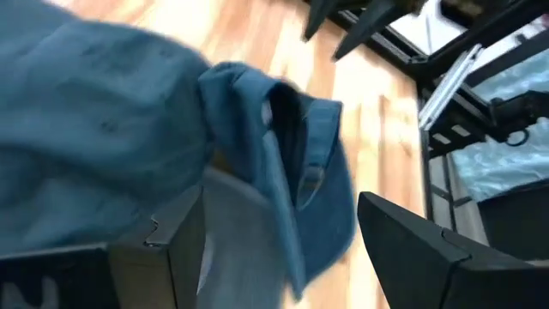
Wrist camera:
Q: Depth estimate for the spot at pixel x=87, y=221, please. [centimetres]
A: around 15.8 centimetres
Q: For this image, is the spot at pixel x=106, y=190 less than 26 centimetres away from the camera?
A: yes
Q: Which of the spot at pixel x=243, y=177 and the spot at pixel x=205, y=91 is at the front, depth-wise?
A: the spot at pixel x=205, y=91
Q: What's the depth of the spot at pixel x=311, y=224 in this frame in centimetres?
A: around 28.0 centimetres
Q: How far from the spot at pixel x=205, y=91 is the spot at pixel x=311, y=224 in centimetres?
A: around 16.8 centimetres
